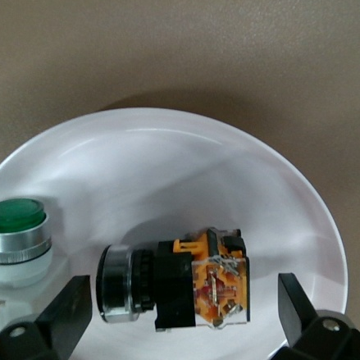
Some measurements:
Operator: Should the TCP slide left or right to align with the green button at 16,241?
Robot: Left for the green button at 16,241.
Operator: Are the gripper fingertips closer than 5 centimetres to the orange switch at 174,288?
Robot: Yes
